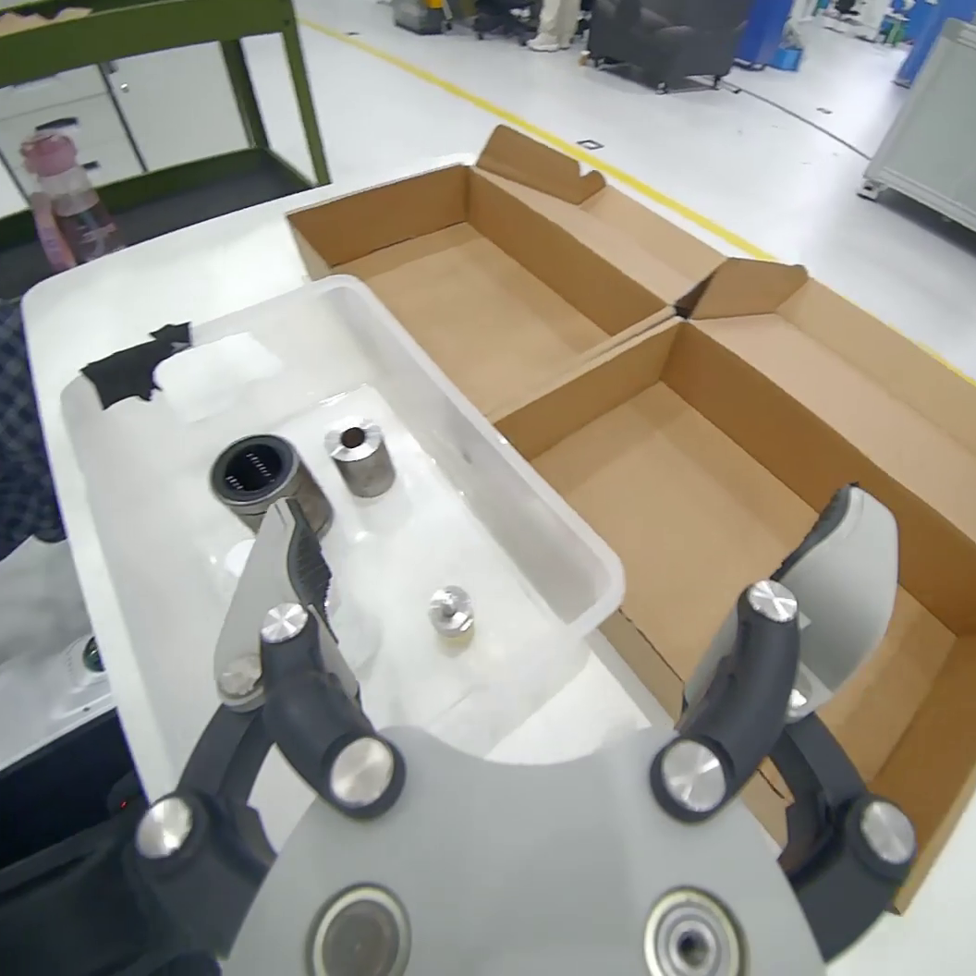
If this picture were projected onto a translucent screen, which side would the black ringed bearing be on for someone watching from behind it: left or right?
Answer: Right
If this image were displayed normally, would the black ringed bearing show up on the left or right half?
Answer: Left
